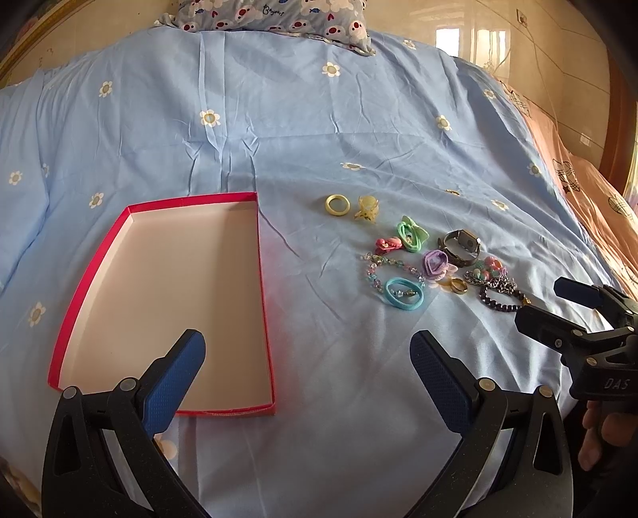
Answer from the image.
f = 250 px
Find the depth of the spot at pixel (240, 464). 119 millimetres
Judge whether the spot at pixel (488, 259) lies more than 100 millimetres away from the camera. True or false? True
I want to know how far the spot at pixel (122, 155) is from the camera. 414 millimetres
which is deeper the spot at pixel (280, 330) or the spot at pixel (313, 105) The spot at pixel (313, 105)
